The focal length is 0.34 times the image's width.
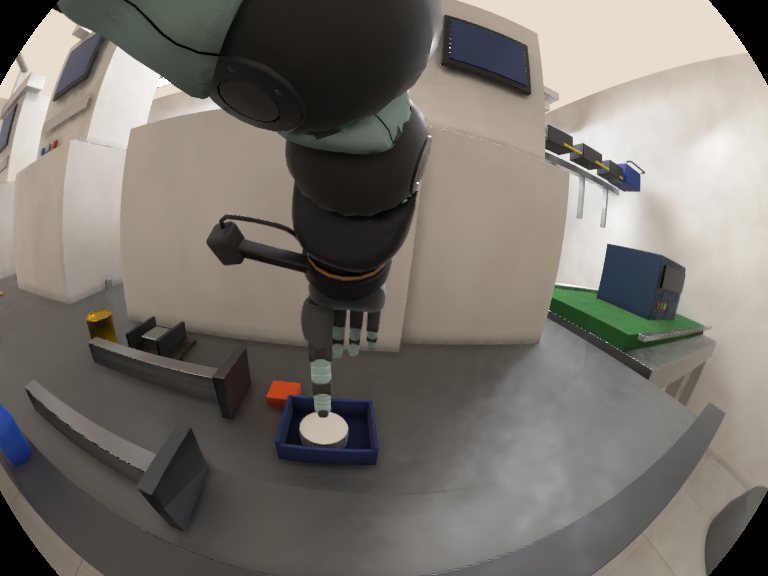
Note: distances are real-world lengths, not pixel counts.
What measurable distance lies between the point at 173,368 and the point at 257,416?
16.9cm

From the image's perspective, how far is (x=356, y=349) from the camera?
0.337 m

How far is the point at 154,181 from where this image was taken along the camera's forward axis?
0.433 metres

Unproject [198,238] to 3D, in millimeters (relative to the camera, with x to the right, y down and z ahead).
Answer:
(-427, -114, 490)

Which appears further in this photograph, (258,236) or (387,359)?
(387,359)

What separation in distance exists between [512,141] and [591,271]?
267.0 centimetres

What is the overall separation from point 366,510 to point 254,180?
602 millimetres

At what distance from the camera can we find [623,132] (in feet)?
5.336

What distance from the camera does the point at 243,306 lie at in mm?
544

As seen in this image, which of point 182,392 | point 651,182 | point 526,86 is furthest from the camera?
point 651,182

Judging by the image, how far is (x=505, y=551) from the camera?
15.5cm

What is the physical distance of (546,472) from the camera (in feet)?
0.858

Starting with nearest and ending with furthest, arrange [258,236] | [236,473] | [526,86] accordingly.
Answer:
[236,473]
[258,236]
[526,86]

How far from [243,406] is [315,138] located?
0.423 m

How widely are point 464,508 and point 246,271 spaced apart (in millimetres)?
584

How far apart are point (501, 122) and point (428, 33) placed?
2.584 feet

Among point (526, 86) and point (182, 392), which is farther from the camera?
point (526, 86)

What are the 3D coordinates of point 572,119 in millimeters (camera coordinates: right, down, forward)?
(2562, -2291, 2375)

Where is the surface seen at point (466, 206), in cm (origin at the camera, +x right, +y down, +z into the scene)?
(20.1, -19.9, 59.6)

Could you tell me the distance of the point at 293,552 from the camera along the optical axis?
0.494 feet

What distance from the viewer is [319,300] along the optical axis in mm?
202

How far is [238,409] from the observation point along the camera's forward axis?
13.49 inches

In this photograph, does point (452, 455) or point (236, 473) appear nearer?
point (236, 473)
